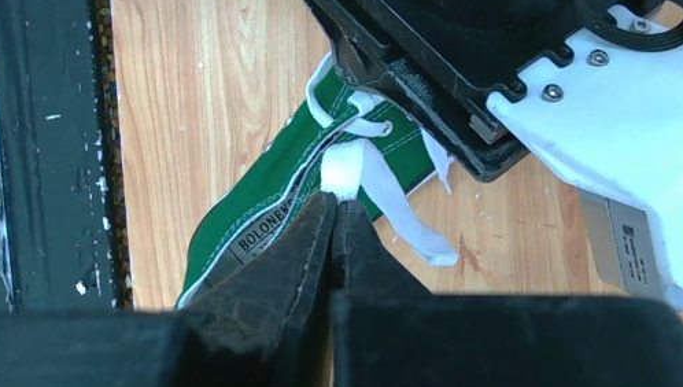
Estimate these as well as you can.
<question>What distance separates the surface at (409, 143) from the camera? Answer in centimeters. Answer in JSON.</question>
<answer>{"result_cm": 30.6}</answer>
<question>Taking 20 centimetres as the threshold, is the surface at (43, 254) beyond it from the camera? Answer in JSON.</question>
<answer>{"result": true}</answer>
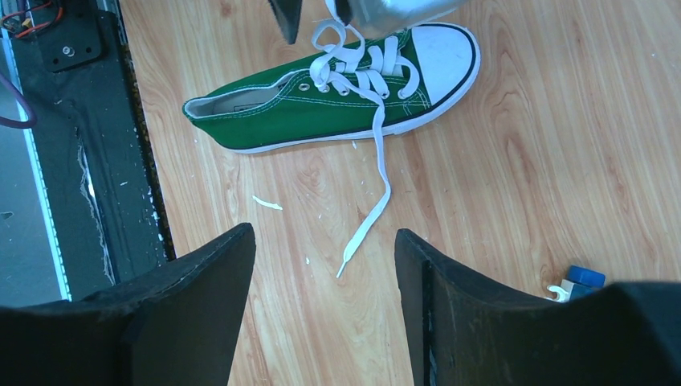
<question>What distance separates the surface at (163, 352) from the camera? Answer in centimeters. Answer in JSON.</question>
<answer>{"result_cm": 7.2}</answer>
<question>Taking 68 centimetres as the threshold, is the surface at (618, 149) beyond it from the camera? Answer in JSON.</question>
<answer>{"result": false}</answer>
